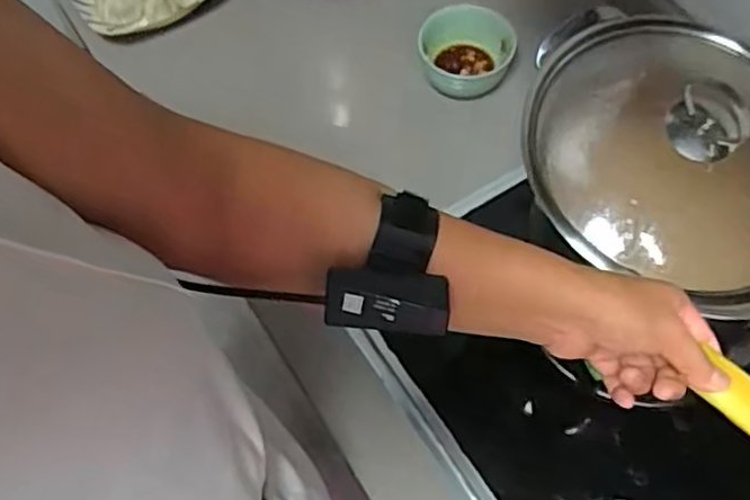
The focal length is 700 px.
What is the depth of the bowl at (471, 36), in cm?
79.7
